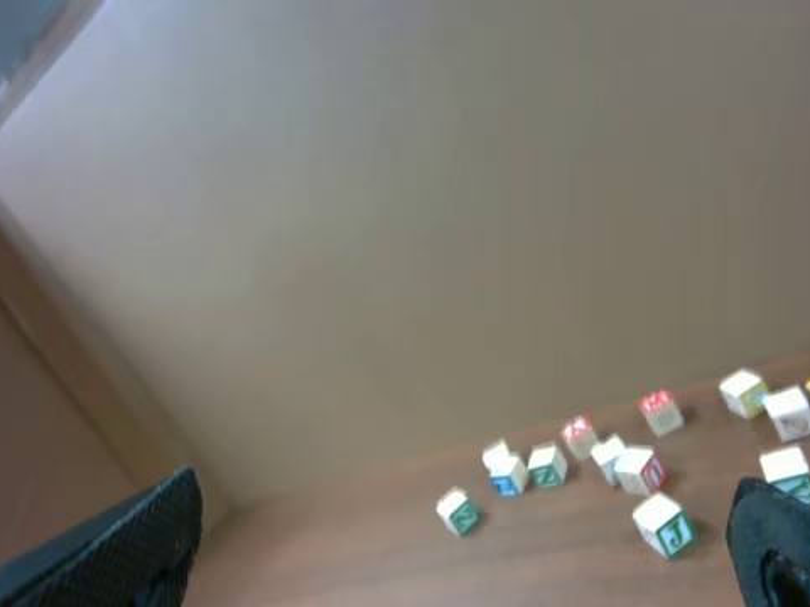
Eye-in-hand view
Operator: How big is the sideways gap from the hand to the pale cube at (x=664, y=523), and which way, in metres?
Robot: Should be 0.150 metres right.
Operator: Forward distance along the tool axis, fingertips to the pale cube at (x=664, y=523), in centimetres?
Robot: That'd be 23.8 centimetres.
